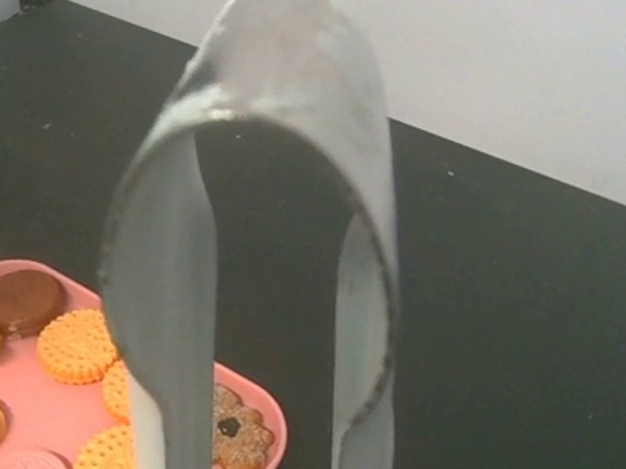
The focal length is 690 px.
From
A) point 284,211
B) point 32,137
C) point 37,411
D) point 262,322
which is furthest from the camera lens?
point 32,137

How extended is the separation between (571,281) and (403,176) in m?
0.143

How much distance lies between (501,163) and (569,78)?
8.0 cm

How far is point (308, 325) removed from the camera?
408 mm

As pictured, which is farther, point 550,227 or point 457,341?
point 550,227

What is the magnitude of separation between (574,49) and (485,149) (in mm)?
108

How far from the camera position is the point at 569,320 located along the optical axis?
17.08 inches

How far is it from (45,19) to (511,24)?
0.467 m

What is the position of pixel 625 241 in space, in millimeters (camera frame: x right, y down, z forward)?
(216, 5, 500)

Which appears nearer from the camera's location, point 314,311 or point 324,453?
point 324,453

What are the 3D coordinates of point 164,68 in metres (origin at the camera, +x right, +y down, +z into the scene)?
(-0.141, -0.156, 0.638)

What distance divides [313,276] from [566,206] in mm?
209

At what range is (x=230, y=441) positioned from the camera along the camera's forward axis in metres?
0.328

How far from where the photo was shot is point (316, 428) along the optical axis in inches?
13.92

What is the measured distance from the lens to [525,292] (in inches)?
17.65

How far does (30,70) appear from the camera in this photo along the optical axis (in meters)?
0.614

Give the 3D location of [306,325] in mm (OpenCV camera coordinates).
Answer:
(-5, 54, 408)

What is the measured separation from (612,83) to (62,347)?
41.6 centimetres

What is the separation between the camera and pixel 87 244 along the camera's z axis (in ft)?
1.451

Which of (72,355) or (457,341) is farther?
(457,341)

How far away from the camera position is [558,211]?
0.519 meters

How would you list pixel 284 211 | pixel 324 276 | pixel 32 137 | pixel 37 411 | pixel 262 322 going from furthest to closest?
pixel 32 137 > pixel 284 211 > pixel 324 276 > pixel 262 322 > pixel 37 411

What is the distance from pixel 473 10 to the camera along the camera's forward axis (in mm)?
536
